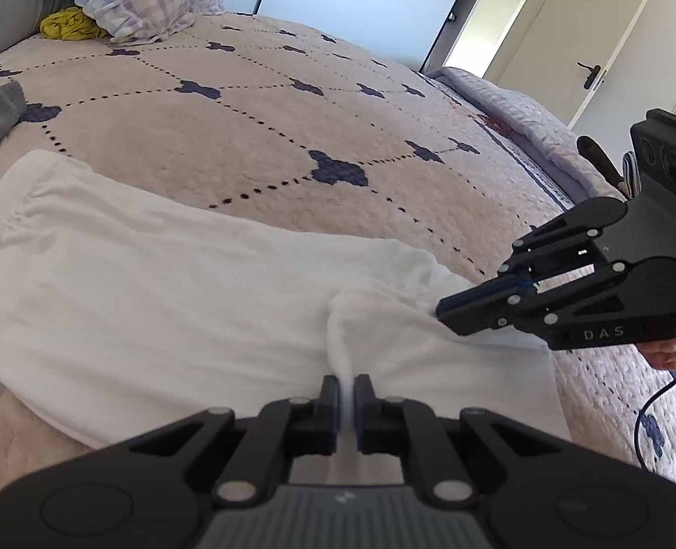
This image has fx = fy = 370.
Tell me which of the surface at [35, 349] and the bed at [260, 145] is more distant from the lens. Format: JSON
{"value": "bed at [260, 145]"}

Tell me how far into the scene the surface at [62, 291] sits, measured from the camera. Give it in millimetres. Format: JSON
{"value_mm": 136}

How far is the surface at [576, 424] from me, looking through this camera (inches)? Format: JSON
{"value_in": 8.7}

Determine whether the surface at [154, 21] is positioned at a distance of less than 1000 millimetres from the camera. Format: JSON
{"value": true}

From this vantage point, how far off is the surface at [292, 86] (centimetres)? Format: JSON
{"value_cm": 53.1}

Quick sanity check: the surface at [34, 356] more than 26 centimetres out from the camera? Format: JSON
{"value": false}

